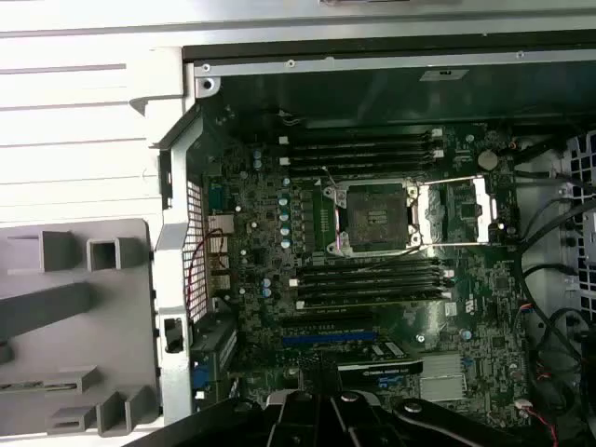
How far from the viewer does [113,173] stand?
38.1 cm

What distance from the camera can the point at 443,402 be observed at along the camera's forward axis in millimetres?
360

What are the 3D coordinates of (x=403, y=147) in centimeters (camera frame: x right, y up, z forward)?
(10.6, 7.9, 36.4)

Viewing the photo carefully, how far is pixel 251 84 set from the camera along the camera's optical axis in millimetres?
234

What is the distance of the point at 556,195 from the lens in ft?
1.256

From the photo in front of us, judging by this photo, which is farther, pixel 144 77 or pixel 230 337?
pixel 230 337

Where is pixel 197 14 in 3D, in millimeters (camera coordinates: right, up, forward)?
(-104, 226, 388)

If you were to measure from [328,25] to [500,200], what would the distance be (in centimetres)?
25.5

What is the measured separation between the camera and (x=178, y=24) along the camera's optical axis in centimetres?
38.7

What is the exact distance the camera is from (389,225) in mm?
362

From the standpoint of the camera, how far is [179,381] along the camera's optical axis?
8.22 inches

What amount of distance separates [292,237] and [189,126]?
0.536ft

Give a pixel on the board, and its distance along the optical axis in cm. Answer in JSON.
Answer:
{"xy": [280, 280], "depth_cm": 36.0}

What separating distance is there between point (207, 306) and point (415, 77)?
0.245 meters

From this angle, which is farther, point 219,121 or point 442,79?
point 219,121

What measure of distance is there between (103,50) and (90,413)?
368 millimetres

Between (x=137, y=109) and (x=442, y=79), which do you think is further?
(x=442, y=79)

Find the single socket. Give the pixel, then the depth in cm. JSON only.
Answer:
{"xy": [372, 217], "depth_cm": 36.2}

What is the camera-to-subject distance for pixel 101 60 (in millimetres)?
385
